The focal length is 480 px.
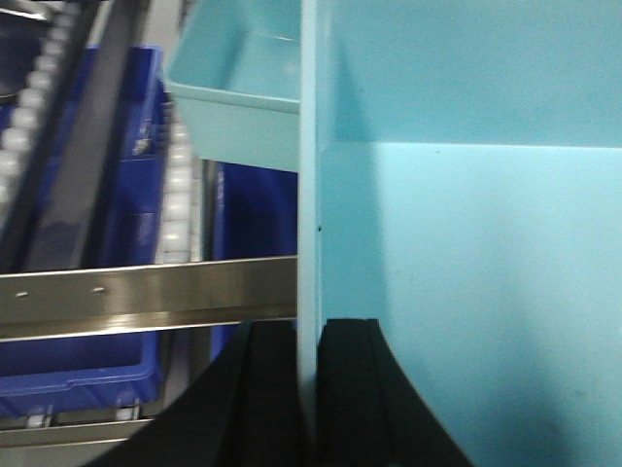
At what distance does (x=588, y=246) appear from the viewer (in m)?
0.226

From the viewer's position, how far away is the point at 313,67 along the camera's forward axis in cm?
15.5

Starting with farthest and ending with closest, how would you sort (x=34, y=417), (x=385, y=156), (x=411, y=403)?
(x=34, y=417), (x=385, y=156), (x=411, y=403)

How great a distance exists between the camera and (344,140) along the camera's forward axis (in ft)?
0.839

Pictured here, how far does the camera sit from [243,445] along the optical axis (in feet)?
0.268

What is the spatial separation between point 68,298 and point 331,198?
0.274 m

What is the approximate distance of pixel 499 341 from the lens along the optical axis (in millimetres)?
206

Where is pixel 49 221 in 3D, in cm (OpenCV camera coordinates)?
(-22.2, 0.9, 42.8)

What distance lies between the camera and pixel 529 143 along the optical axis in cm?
25.7

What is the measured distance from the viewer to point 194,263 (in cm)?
40.4

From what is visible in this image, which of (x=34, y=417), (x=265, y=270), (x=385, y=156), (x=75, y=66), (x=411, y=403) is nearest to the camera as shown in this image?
(x=411, y=403)

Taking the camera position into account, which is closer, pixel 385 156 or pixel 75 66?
pixel 385 156

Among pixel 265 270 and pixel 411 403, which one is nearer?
pixel 411 403

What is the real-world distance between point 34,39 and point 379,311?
25.35 inches

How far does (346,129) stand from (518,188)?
0.297 feet

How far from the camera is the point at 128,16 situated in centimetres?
61.7

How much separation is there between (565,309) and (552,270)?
1.8 cm

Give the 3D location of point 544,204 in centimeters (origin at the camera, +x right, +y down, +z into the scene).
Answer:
(11.9, -0.3, 23.5)

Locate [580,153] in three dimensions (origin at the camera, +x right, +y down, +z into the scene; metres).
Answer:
(0.149, -0.031, 0.257)

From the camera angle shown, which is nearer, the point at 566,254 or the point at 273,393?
the point at 273,393

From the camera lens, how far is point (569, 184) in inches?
9.59

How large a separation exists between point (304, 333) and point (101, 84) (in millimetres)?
540
